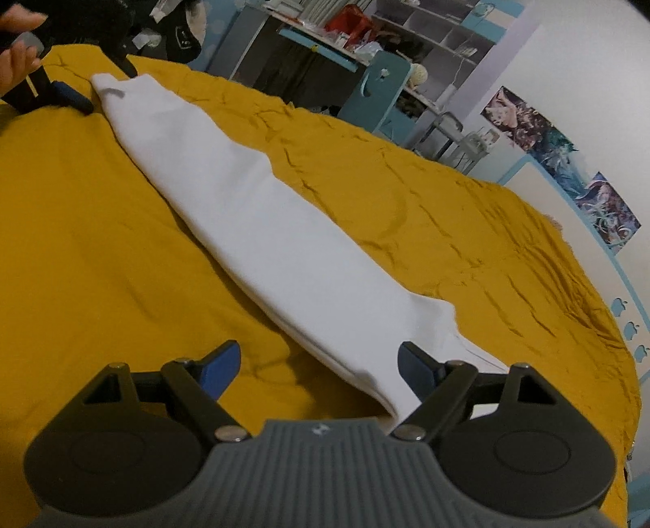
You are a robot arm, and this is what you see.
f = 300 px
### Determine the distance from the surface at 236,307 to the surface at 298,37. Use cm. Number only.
209.6

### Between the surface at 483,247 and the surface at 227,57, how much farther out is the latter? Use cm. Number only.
98.7

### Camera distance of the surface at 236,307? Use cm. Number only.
16.7

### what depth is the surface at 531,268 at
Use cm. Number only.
106.3

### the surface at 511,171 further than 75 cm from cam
yes

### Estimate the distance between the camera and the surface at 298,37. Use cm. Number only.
155.7

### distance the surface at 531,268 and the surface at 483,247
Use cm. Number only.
54.6

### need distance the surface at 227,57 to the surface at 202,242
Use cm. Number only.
227.3

